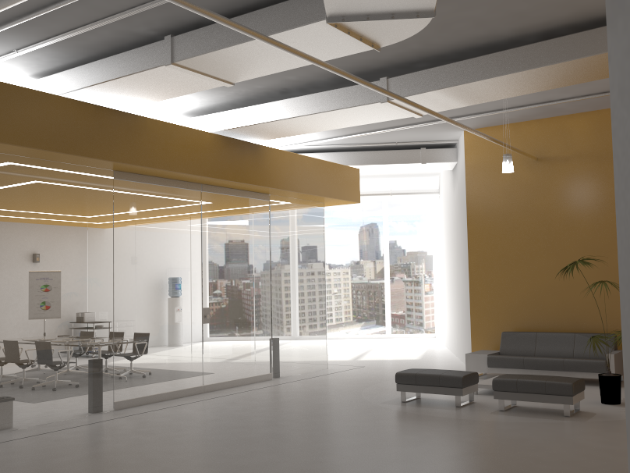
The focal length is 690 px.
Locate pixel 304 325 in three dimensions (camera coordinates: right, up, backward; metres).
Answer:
(-0.20, -1.67, -13.05)

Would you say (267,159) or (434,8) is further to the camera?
(267,159)

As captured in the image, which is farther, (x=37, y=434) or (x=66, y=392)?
(x=66, y=392)

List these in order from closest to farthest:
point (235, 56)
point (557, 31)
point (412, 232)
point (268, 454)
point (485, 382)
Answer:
1. point (268, 454)
2. point (235, 56)
3. point (557, 31)
4. point (485, 382)
5. point (412, 232)

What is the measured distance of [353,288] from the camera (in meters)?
21.1

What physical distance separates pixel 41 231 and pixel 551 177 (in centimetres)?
835

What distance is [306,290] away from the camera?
13.2 m

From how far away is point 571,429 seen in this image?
751cm

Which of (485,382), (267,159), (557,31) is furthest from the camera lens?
(267,159)

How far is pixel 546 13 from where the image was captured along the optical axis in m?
7.44

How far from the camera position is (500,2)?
713 cm

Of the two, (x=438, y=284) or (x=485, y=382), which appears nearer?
(x=485, y=382)

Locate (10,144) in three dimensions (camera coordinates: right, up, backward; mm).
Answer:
(-3436, 1034, -7861)

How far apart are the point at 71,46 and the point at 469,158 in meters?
7.53

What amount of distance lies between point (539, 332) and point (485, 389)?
6.39ft

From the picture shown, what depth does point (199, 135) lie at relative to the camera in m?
10.3

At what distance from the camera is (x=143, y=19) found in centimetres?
741

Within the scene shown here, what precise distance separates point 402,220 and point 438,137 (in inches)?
299

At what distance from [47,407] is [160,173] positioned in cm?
350

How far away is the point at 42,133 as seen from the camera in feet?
26.9

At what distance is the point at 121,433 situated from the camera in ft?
25.9

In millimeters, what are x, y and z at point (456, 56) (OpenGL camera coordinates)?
(1804, 2290, -8803)

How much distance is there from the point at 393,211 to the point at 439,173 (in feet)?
10.7
